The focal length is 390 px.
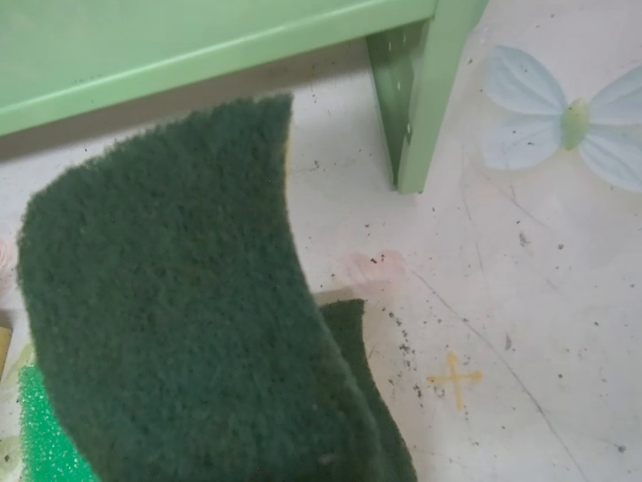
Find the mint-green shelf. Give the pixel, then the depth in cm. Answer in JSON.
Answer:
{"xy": [63, 50], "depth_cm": 14.1}

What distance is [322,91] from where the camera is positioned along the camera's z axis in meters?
0.289

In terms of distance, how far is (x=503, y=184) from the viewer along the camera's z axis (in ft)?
0.823

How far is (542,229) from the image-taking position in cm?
23.9

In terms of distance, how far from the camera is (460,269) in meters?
0.233

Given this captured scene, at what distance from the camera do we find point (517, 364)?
8.36 inches

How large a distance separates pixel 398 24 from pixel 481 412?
16.7 centimetres

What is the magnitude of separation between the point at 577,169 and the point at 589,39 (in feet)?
0.274

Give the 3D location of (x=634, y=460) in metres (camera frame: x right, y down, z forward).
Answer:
(0.138, 0.094, 0.194)

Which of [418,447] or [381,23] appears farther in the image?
[418,447]

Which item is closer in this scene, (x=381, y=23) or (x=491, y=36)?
(x=381, y=23)

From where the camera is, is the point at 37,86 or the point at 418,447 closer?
the point at 37,86

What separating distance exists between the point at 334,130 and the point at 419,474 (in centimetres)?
19.8

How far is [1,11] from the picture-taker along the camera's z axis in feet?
0.504

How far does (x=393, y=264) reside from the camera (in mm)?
236

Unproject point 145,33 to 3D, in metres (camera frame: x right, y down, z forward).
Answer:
(-0.064, -0.069, 0.140)

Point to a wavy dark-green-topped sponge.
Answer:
[183,320]

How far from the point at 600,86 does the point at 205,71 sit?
0.782ft

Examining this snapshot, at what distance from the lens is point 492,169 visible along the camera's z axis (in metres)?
0.255
